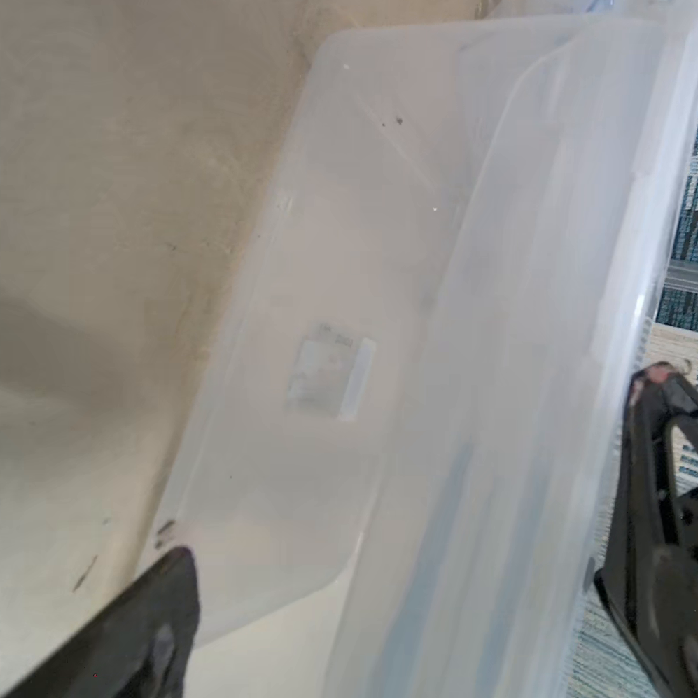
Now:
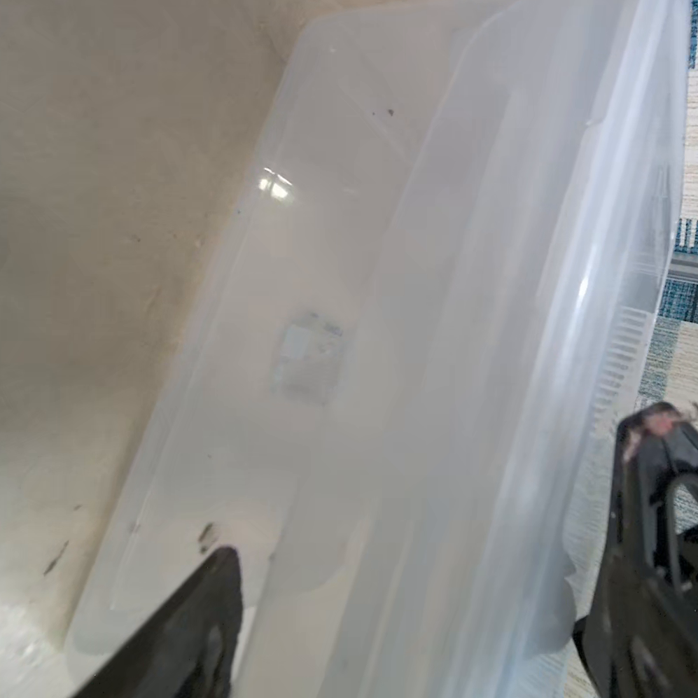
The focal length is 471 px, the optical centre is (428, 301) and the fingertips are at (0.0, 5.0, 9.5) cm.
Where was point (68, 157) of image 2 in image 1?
[112, 165]
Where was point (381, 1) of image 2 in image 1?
[400, 15]
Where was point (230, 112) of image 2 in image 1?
[261, 120]
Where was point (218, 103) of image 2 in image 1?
[250, 110]
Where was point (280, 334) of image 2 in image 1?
[297, 347]
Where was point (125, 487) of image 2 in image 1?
[162, 500]
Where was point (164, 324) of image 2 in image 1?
[196, 333]
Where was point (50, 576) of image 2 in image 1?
[79, 592]
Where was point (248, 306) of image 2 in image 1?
[273, 315]
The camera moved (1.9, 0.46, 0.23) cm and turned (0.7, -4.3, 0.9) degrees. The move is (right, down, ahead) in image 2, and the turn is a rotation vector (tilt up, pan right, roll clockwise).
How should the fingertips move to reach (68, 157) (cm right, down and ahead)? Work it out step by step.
In image 1: (112, 165)
Lens distortion: small
Without the rotation = (112, 165) rotated by (-0.7, 4.3, -0.9) degrees = (160, 182)
Parallax in x = 160 − 68 = 92 px
Pixels from centre = 160 − 428 = -268 px
Depth = (focal length × move right − pixels from centre × move ahead) / parallax = (471 × 1.9 − (-268) × 0.23) / 92 = (894.9 − (-61.64)) / 92 = 956.54 / 92 = 10.4 cm
Right of the camera ≈ -7.9 cm
Down from the camera ≈ -3.0 cm
Offset = (right, down, depth) − fingertips = (-7.9, -3.0, 10.4) − (0.0, 5.0, 9.5) = (-7.9, -8.0, 0.9) cm
Between the fingers? no
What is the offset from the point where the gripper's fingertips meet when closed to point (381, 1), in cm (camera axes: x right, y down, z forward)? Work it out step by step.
In image 1: (400, 15)
Lens distortion: small
Without the rotation = (400, 15) rotated by (-0.7, 4.3, -0.9) degrees = (431, 24)
Parallax in x = 431 − 381 = 50 px
Pixels from centre = 431 − 428 = 3 px
Depth = (focal length × move right − pixels from centre × move ahead) / parallax = (471 × 1.9 − 3 × 0.23) / 50 = (894.9 − 0.69) / 50 = 894.21 / 50 = 17.9 cm
Right of the camera ≈ -1.8 cm
Down from the camera ≈ -10.7 cm
Offset = (right, down, depth) − fingertips = (-1.8, -10.7, 17.9) − (0.0, 5.0, 9.5) = (-1.8, -15.7, 8.4) cm
Between the fingers? no
